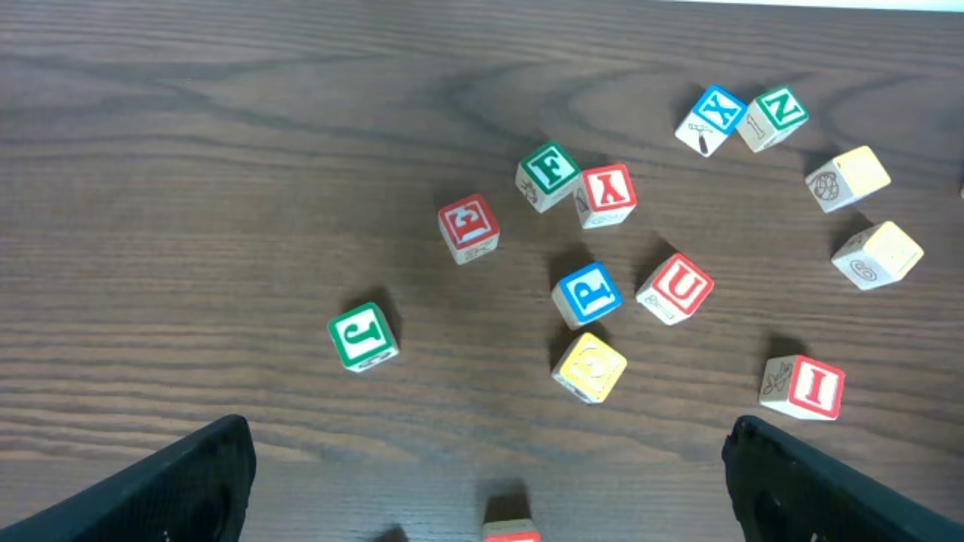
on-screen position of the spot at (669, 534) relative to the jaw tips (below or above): below
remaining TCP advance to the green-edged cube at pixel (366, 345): 163 millimeters
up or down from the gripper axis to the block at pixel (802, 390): down
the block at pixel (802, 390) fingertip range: 268 millimeters
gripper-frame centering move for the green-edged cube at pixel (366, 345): left: 68 millimeters, down: 90 millimeters
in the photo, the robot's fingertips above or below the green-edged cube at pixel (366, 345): below
